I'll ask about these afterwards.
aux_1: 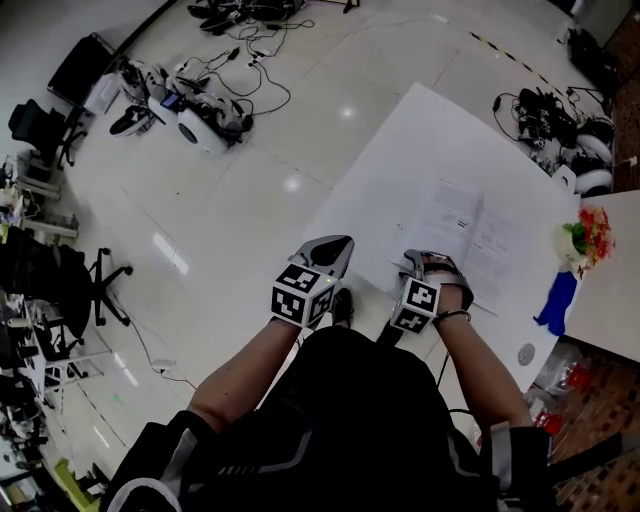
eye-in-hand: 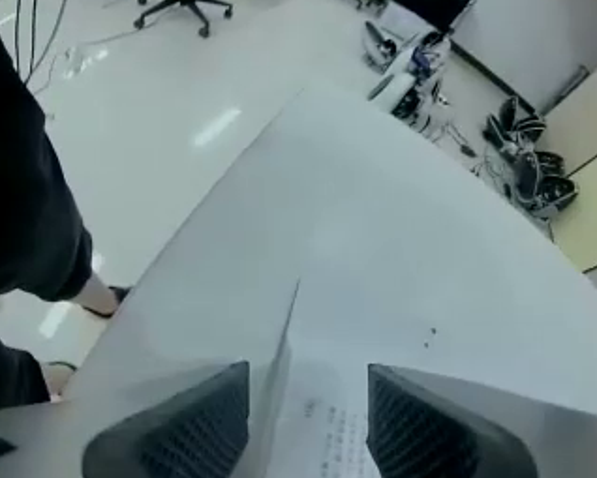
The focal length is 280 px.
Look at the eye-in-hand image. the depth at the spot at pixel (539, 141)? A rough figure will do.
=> It's 7 ft away.
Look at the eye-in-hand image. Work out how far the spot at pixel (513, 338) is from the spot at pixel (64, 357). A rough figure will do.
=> Roughly 3 ft in a straight line.
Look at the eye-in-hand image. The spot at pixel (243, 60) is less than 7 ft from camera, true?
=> yep
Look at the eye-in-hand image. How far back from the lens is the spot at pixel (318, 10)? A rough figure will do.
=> That's 7 ft.
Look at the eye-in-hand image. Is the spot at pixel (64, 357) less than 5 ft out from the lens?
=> yep
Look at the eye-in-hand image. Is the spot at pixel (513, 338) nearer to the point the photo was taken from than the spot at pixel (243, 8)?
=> yep
